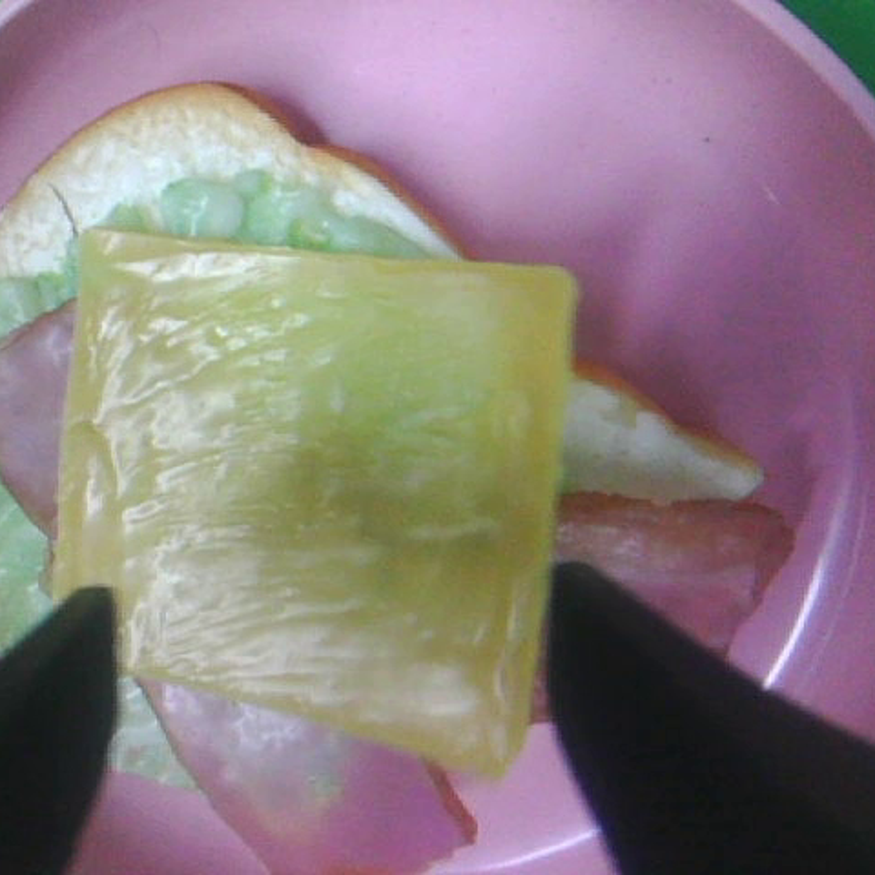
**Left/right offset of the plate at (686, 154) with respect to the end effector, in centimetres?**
Right: 6.6 centimetres.

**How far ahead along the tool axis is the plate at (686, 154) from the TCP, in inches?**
2.5 inches.

